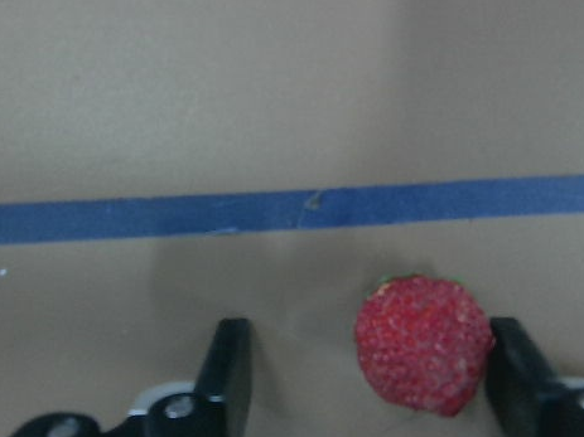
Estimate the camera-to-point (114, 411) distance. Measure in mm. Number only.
154
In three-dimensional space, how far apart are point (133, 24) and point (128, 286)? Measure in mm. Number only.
60
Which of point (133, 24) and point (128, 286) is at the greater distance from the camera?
point (128, 286)
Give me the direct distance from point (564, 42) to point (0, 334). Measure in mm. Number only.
146
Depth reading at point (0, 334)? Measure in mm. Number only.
145
